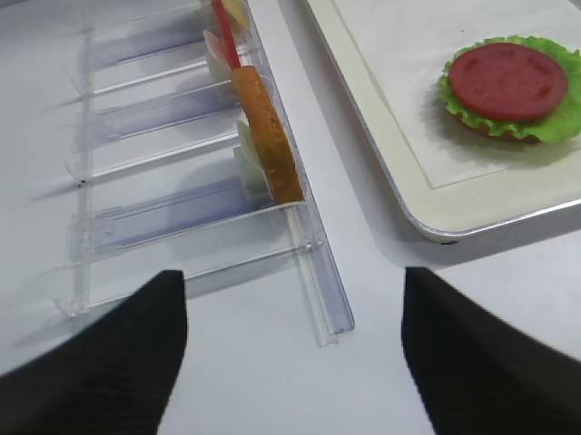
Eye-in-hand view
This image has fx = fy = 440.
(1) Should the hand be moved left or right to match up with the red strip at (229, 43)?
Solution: Left, judging by the image.
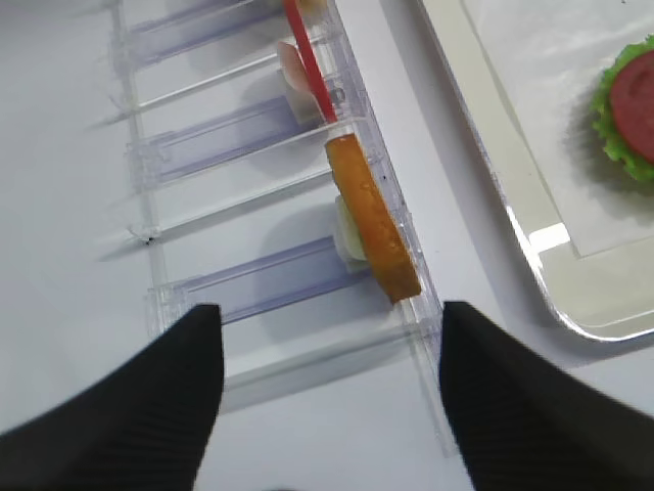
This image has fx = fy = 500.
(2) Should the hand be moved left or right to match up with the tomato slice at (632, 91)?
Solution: Right, judging by the image.
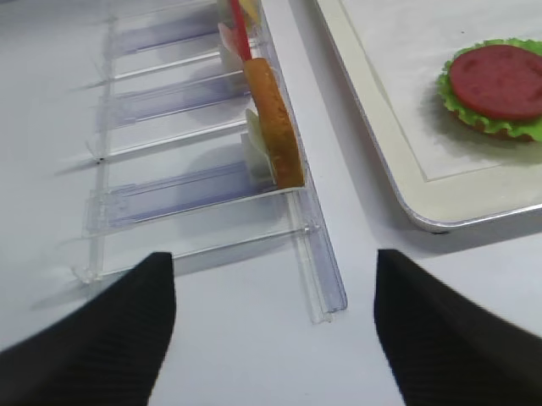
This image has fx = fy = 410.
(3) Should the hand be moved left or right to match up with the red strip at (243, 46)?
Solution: Left, judging by the image.
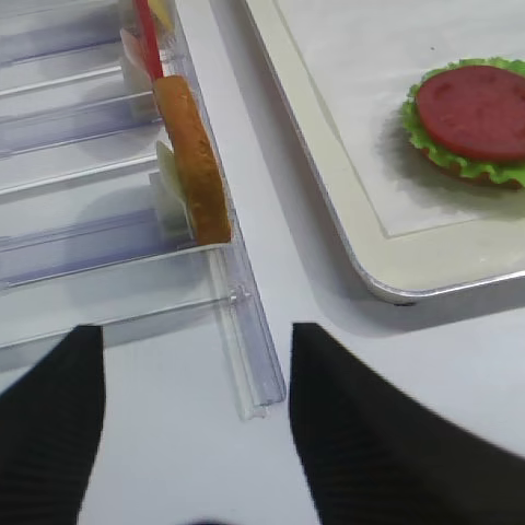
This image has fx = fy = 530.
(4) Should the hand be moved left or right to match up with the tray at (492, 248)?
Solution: Right, judging by the image.
